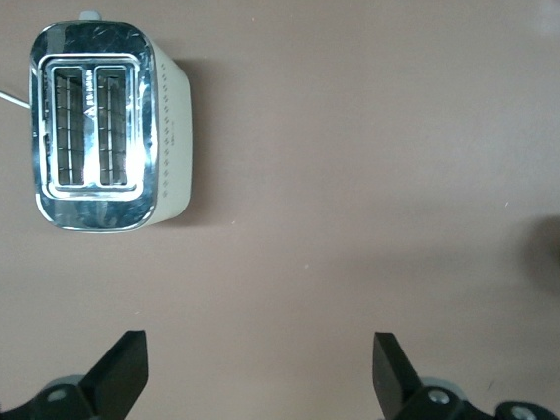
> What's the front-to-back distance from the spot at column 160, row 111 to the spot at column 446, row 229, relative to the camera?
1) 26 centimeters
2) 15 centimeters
2
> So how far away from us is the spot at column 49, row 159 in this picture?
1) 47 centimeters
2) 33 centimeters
1
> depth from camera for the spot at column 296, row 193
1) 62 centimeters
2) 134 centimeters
1
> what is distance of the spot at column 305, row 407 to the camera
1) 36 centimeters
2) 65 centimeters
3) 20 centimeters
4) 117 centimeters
2
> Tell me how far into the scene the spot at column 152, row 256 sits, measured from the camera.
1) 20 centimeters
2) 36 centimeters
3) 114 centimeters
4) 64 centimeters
4
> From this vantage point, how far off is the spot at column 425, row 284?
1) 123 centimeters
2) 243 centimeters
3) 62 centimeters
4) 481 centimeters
3
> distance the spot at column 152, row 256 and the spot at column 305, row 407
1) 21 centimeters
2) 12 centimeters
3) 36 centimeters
3
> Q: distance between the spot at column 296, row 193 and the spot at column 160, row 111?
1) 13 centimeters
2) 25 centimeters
2
